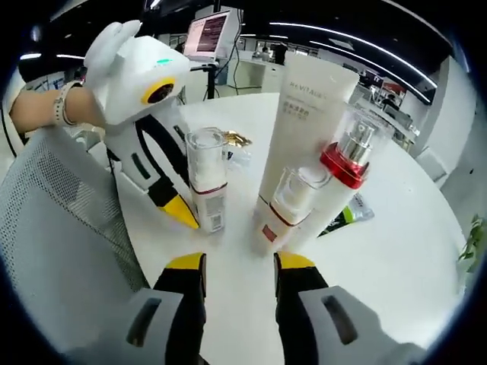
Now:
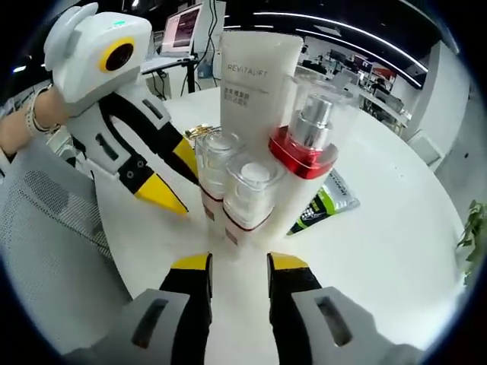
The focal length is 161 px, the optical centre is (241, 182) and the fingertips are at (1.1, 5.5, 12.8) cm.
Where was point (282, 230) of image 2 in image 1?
[315, 231]
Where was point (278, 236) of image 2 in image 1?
[311, 237]
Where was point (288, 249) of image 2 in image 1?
[300, 249]
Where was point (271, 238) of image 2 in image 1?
[301, 239]
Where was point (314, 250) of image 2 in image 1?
[331, 253]
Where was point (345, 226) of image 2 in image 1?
[360, 233]
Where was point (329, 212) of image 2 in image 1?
[348, 221]
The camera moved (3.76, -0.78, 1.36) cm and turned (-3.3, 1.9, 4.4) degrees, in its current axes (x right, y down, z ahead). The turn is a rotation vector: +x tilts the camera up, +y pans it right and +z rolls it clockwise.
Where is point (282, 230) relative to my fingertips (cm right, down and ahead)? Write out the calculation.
In image 1: (315, 231)
Lens distortion: too large to triangulate
Depth by eye: about 13.3 cm
Right of the camera: about 3.6 cm
Down from the camera: about 4.1 cm
From the fingertips = (right, down, depth) - fingertips = (3.6, 4.1, 13.3) - (1.1, 5.5, 12.8) = (2.5, -1.4, 0.5) cm
Between the fingers? maybe
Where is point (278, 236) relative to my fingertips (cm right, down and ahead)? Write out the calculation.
In image 1: (311, 237)
Lens distortion: too large to triangulate
Depth by eye: about 15.2 cm
Right of the camera: about 3.8 cm
Down from the camera: about 5.4 cm
From the fingertips = (right, down, depth) - fingertips = (3.8, 5.4, 15.2) - (1.1, 5.5, 12.8) = (2.7, -0.1, 2.4) cm
Between the fingers? no
